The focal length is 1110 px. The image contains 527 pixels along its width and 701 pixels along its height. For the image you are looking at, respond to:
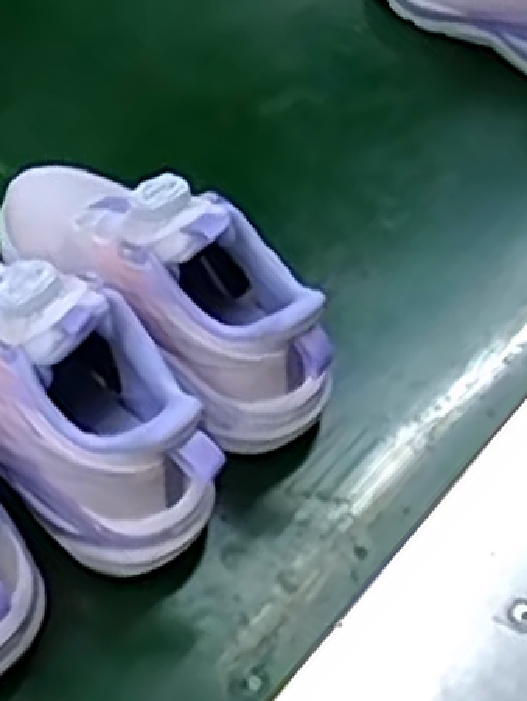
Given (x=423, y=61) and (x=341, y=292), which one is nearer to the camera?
(x=341, y=292)

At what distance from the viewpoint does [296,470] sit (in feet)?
1.804

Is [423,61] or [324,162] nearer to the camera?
[324,162]

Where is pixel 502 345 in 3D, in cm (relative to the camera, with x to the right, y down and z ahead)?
(12.8, -0.3, 61.1)

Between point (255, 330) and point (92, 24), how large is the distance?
334mm

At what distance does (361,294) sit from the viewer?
0.615 meters

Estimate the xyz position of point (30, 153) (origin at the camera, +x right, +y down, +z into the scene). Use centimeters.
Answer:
(-14.2, -12.0, 66.3)

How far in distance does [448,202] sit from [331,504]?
0.226 m

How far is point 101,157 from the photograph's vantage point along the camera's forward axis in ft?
2.133

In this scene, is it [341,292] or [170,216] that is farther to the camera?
[341,292]

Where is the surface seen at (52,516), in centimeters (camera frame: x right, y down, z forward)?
(-9.2, 7.2, 48.9)

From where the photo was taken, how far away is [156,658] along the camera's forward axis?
0.485m

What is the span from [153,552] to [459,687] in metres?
0.135

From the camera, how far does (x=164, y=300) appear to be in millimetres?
507

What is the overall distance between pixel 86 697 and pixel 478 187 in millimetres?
385

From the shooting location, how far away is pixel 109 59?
698mm

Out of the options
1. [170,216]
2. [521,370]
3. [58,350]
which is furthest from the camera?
[521,370]

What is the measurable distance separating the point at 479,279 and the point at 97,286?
0.846 feet

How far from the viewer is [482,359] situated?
0.603 metres

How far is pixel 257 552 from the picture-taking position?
519 mm

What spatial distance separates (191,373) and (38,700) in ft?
0.506

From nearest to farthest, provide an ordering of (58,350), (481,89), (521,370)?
1. (58,350)
2. (521,370)
3. (481,89)

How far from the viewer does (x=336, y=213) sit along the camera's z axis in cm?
64.5
